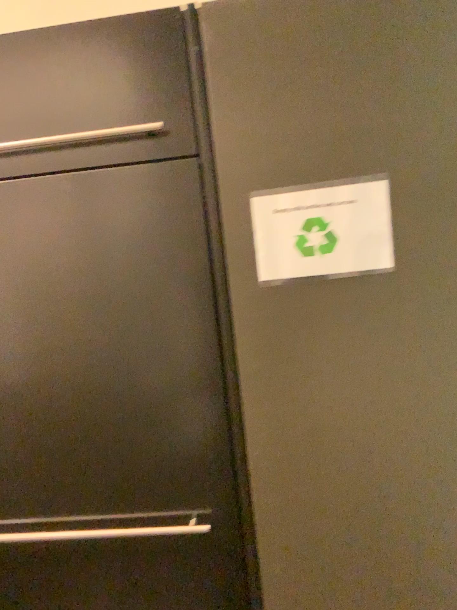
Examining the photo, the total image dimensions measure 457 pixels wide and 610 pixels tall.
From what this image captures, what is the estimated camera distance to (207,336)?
0.84 m

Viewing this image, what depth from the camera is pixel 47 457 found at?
896 mm

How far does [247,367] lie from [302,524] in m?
0.29

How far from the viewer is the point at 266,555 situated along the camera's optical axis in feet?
2.89

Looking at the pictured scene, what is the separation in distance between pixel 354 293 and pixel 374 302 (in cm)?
3

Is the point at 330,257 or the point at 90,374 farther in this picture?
the point at 90,374

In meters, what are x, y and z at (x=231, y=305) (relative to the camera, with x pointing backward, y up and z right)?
(-0.83, -0.01, 0.01)

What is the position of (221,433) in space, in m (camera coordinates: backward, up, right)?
(-0.87, -0.23, -0.01)

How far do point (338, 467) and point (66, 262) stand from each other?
1.87 feet

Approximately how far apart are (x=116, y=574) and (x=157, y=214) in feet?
2.13

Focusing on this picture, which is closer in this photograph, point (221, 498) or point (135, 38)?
point (135, 38)

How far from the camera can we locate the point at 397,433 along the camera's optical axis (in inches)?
32.8

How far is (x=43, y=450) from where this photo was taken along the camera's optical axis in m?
0.89

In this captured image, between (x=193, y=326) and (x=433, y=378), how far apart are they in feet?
1.31

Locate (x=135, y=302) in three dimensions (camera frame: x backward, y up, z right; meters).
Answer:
(-0.84, -0.01, -0.15)

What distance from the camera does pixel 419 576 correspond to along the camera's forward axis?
862 millimetres

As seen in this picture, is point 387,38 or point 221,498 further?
point 221,498

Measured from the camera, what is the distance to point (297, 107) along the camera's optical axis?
2.57 feet

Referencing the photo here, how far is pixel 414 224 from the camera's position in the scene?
2.59 ft

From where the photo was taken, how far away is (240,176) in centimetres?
80

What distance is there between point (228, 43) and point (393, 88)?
0.86ft
